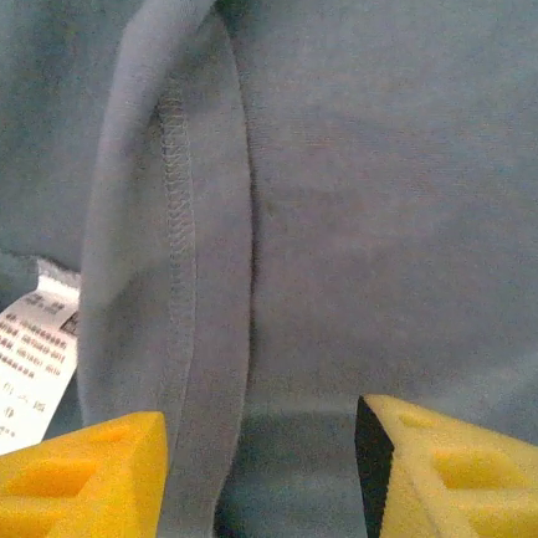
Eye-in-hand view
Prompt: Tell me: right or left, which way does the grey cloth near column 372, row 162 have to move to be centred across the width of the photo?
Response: left

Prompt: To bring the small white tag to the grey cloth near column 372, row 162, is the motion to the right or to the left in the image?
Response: right

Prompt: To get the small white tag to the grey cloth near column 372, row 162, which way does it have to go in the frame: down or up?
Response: up

